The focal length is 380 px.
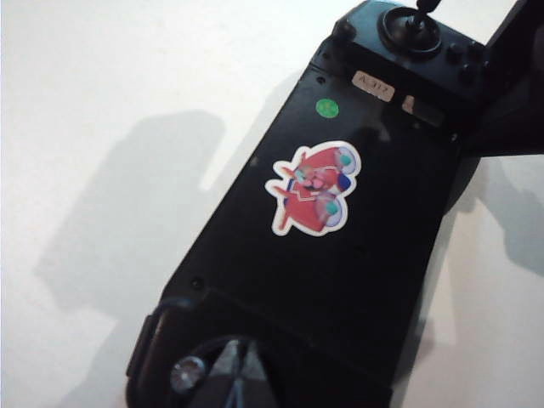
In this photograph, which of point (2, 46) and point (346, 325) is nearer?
point (346, 325)

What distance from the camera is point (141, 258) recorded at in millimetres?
153

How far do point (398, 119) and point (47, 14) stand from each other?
0.171 metres

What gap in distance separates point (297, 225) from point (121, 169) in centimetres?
8.0

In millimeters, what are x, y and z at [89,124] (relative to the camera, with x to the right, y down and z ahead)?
(-82, -35, 168)

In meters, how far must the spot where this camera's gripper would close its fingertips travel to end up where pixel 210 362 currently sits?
0.018

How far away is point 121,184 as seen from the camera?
16.2 cm

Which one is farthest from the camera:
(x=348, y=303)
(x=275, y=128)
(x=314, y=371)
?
(x=275, y=128)

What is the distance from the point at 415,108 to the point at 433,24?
4.3 centimetres

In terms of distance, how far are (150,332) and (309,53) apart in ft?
0.554

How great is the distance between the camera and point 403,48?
175 mm

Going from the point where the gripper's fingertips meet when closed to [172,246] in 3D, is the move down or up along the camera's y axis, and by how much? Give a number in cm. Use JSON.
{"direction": "up", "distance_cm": 2.1}

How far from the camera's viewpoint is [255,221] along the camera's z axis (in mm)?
140

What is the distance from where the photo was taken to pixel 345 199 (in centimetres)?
15.0

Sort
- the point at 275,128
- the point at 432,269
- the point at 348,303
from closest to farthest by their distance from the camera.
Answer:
the point at 348,303 → the point at 275,128 → the point at 432,269

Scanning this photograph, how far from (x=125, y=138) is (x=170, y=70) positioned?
0.043 m

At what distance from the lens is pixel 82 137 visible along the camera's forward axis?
0.541 ft

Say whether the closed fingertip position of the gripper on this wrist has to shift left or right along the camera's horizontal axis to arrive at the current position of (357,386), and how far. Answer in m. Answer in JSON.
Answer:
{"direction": "right", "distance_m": 0.032}

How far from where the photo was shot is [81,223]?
15.2 cm

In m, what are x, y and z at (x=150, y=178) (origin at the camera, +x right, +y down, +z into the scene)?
(-0.055, -0.011, 0.166)

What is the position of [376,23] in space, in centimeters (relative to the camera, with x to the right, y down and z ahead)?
(4.5, -8.5, 18.1)

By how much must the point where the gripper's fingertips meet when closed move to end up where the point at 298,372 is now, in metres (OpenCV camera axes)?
(0.015, 0.010, 0.016)

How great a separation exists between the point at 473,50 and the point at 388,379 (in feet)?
0.500

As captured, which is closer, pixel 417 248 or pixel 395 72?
pixel 417 248

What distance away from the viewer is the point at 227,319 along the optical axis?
0.115 meters

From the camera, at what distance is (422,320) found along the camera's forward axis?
0.571ft
